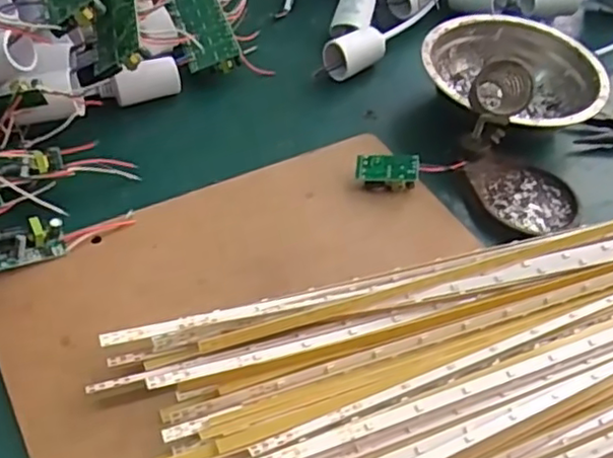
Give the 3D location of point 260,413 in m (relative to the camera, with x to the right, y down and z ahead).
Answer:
(-0.021, 0.082, 0.286)

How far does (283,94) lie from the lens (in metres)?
0.471

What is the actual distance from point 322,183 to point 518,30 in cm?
21.0

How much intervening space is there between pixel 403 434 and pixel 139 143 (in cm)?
25.4

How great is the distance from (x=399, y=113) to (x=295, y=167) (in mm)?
98

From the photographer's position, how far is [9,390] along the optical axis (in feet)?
0.977

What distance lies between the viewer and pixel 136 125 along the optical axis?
43.4 centimetres

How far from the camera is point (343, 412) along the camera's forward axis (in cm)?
28.5

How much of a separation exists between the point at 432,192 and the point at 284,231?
0.104 metres

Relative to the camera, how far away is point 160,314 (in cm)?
33.3

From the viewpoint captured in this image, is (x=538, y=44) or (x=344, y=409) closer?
(x=344, y=409)

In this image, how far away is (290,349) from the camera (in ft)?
1.022

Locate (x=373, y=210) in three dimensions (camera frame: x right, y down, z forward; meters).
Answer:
(0.042, -0.012, 0.398)

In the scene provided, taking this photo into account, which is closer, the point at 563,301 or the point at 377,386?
the point at 377,386

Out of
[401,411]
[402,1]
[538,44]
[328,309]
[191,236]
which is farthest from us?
[402,1]

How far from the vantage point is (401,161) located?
407 millimetres

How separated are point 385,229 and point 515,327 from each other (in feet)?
0.323

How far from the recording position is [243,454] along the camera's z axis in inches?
10.72

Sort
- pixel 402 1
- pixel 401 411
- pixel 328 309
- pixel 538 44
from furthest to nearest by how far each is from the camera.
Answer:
pixel 402 1, pixel 538 44, pixel 328 309, pixel 401 411

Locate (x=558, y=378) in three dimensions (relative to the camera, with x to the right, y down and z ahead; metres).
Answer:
(0.121, 0.072, 0.309)

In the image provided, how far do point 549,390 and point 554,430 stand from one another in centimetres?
1.9

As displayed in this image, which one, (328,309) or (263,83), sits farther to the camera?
(263,83)

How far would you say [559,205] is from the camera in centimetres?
41.2
